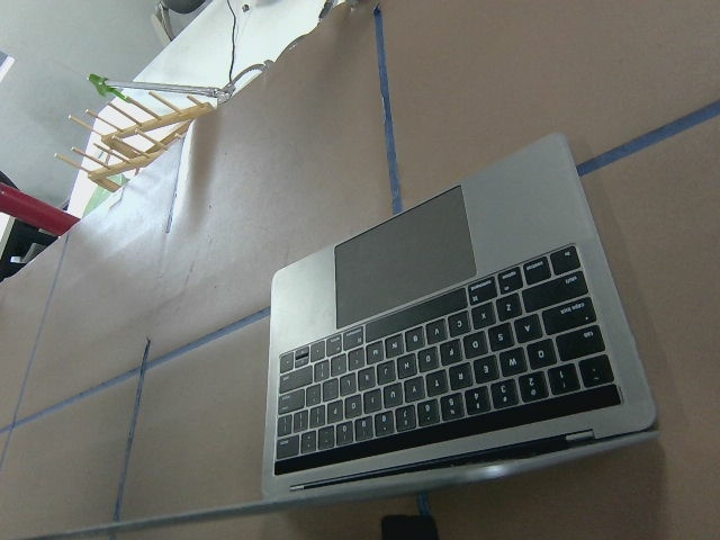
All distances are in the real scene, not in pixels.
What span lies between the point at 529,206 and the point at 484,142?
3.50 inches

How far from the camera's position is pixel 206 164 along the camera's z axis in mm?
763

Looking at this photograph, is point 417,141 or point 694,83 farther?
point 417,141

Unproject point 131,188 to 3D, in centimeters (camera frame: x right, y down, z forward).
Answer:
(-41.2, -14.3, 93.1)

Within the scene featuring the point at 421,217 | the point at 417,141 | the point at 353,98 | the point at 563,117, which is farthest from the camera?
the point at 353,98

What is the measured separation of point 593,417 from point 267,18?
3.416 ft

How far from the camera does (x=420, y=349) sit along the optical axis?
0.382 m

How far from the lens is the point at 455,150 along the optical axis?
0.450 m

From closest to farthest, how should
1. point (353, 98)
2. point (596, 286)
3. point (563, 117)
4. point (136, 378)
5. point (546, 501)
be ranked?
point (546, 501) < point (596, 286) < point (563, 117) < point (353, 98) < point (136, 378)

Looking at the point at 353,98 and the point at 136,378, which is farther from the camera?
the point at 136,378

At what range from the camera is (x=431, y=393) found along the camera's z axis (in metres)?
0.361

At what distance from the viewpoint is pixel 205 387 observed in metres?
0.551

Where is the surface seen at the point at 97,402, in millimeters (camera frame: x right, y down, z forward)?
(-354, 180, 697)

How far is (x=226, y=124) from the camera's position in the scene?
0.773 meters

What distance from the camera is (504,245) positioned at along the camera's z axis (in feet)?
1.215

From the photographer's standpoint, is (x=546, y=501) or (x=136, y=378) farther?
(x=136, y=378)

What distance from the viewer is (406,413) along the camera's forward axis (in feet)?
1.209

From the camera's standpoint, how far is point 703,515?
0.815ft

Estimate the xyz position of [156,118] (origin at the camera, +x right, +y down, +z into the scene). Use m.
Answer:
(-0.445, -0.326, 1.131)

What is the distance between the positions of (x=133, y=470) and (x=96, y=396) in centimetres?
17.3

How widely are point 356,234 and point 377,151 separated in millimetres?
97

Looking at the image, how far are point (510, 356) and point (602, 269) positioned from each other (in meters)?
0.078

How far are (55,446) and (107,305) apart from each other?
0.209 meters
